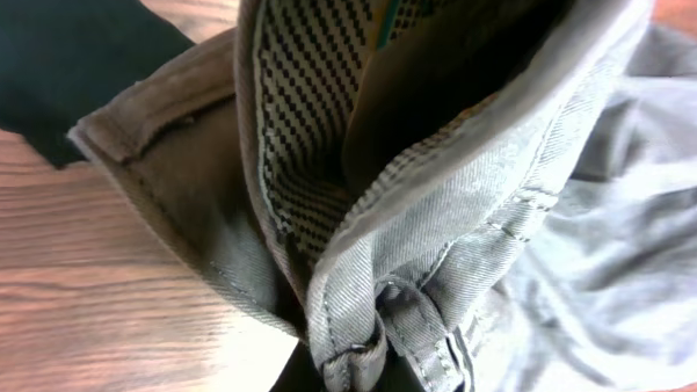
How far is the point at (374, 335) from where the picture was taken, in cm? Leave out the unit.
7.9
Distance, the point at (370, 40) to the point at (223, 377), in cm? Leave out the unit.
22.2
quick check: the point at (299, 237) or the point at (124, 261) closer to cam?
point at (299, 237)
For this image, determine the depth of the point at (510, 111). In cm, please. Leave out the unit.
7.7
